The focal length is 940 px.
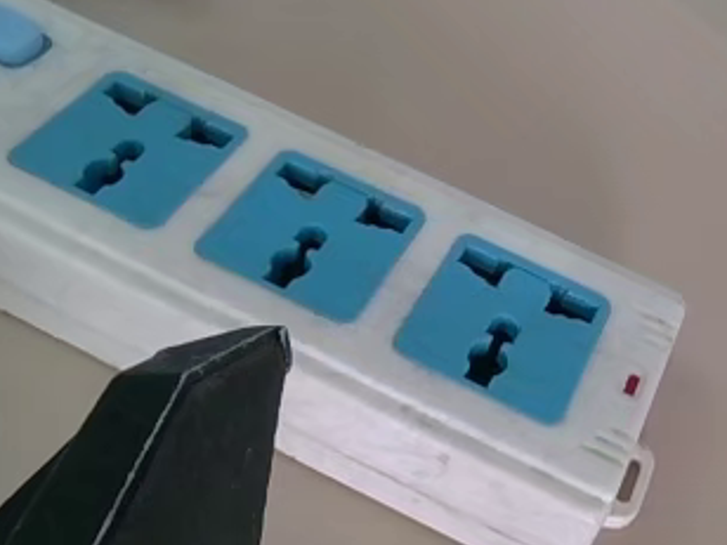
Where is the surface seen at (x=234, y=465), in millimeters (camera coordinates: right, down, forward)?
(-11, 18, 88)

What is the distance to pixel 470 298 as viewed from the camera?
190 millimetres

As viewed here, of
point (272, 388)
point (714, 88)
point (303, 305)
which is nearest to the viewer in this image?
point (272, 388)

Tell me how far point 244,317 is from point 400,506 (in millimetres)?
51

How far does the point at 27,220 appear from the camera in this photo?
194mm

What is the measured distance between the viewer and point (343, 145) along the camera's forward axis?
21.4cm

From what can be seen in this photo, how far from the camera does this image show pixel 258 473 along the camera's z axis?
0.316ft

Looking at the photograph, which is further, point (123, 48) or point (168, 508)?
point (123, 48)

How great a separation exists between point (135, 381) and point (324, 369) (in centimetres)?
9.9

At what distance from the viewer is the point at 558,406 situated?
0.176 m

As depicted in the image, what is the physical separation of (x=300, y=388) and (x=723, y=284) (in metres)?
0.129

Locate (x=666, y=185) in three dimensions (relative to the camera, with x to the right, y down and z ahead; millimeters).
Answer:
(91, -26, 270)

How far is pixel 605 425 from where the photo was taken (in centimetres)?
17.6

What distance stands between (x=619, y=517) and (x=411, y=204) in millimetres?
79

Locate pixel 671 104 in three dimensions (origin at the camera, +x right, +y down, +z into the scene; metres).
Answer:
(0.101, -0.055, 0.295)

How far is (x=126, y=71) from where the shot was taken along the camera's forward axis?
0.729 ft

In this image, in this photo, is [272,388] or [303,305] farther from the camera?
[303,305]

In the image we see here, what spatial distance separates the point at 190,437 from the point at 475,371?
115 millimetres

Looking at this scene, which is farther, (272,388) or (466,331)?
(466,331)

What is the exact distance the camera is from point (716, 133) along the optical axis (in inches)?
11.40

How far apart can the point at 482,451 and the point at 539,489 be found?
0.012m

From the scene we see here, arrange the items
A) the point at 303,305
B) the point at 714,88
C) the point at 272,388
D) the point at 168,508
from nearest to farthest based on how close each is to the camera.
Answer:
the point at 168,508 < the point at 272,388 < the point at 303,305 < the point at 714,88

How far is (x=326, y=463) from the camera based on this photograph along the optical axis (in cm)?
19.7
